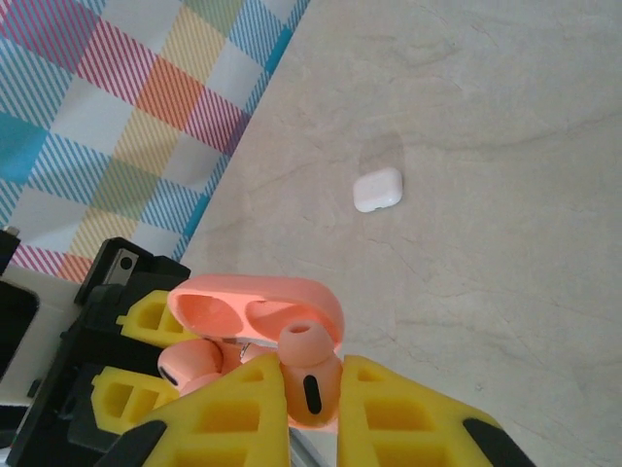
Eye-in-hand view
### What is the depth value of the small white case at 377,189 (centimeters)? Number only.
42.6

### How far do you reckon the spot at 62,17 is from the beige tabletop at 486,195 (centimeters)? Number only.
56.9

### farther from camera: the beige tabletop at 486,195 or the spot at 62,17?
spot at 62,17

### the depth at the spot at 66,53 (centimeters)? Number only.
51.5

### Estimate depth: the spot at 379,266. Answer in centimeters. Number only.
42.0

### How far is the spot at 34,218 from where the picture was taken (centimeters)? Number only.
56.5

